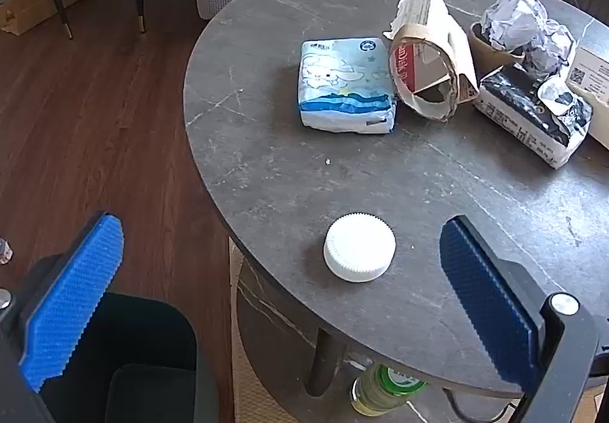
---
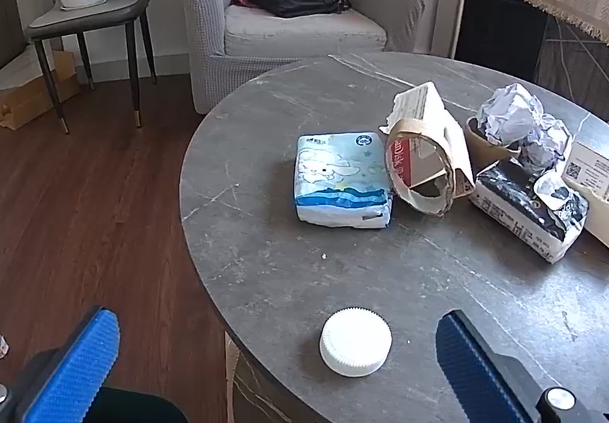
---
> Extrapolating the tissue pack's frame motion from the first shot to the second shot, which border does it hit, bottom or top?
bottom
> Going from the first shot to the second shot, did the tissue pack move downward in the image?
yes
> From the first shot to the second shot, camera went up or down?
up
